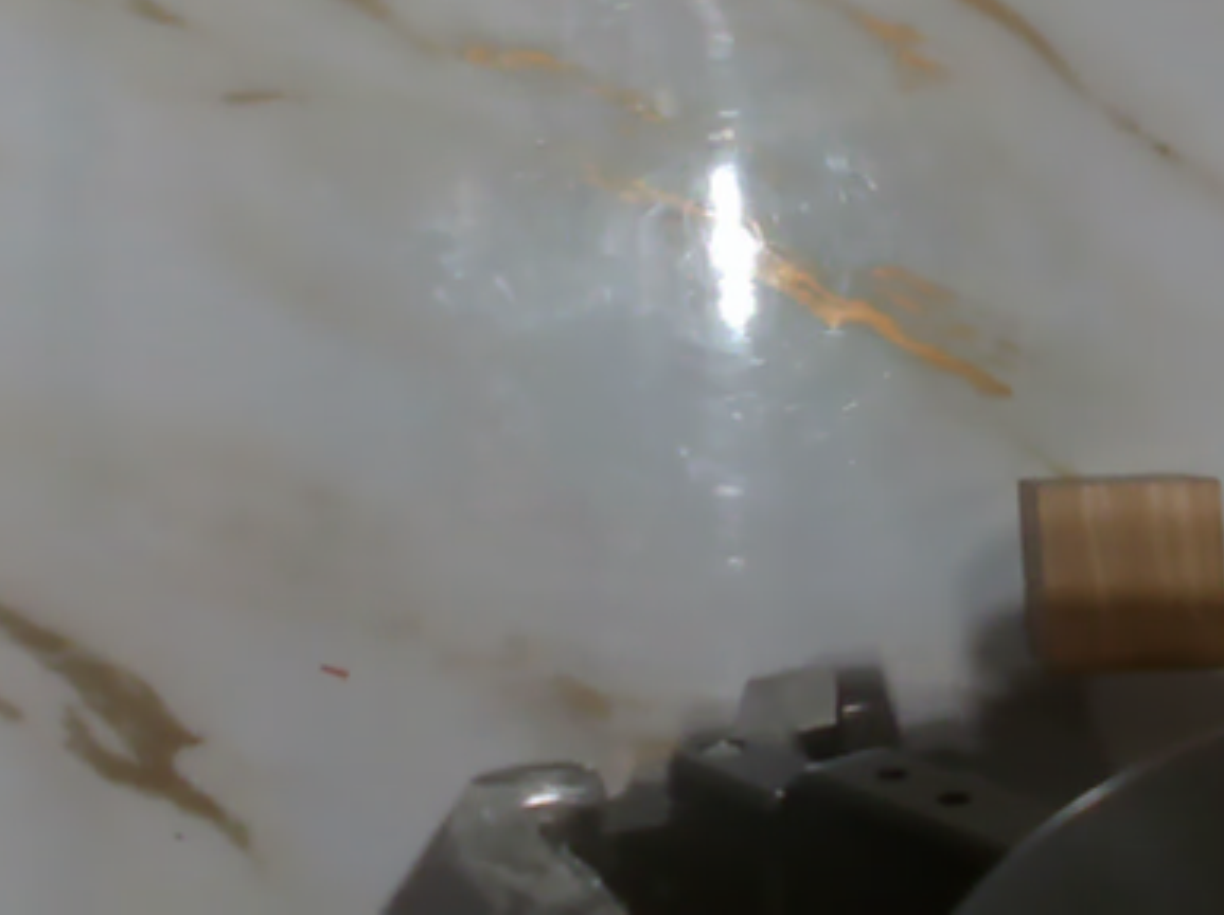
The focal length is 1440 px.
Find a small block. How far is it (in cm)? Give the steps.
Pixel: (1120, 535)
Endpoints: (1122, 476), (1128, 667)
Size in the image = √((1128 − 1122)² + (667 − 476)²) = 191 px
Actual size ≈ 3.0 cm
Depth = focal length × actual size ÷ size in the image = 1440 × 3.0 ÷ 191 = 22.6 cm
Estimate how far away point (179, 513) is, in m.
0.263
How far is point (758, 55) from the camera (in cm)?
26.7
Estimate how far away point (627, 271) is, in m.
0.265
